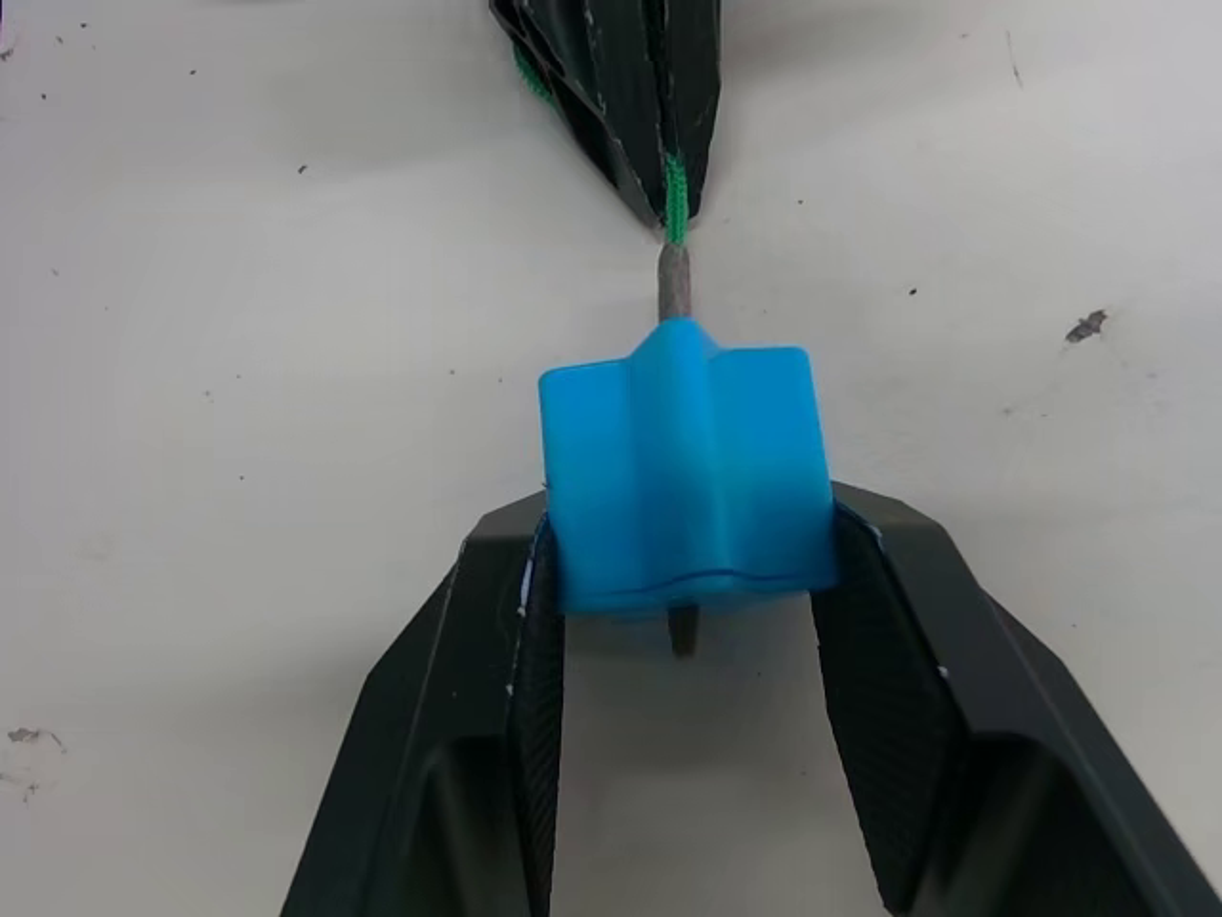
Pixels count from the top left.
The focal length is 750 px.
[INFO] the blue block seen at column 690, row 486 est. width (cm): 3.1
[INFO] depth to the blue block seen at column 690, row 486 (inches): 3.1
